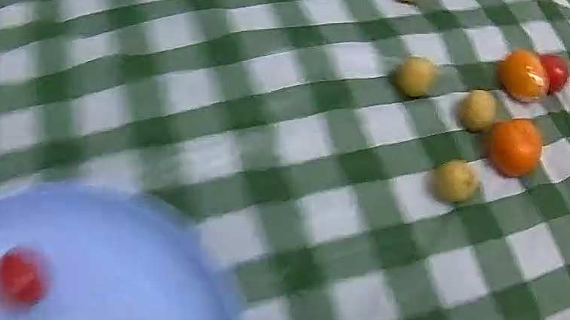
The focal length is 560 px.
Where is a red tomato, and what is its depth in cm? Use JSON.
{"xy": [17, 272], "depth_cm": 27.4}
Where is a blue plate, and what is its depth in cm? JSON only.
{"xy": [139, 315], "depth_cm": 28.4}
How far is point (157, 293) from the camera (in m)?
0.29
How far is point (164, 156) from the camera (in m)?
0.34
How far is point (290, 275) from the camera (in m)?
0.31
